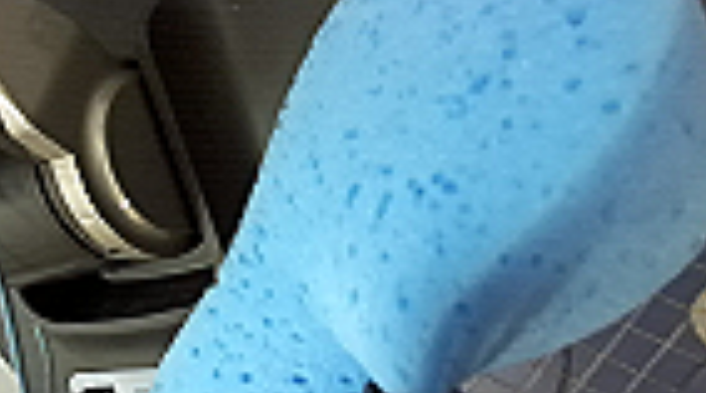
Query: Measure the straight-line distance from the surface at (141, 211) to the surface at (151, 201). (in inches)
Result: 0.4 inches
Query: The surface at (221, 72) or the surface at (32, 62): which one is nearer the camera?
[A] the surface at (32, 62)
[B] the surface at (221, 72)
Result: A
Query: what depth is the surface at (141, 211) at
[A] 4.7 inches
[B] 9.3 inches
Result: B
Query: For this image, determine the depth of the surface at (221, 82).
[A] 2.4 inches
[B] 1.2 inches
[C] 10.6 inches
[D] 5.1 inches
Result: C
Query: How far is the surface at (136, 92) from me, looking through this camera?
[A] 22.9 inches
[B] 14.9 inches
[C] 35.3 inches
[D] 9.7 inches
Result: D
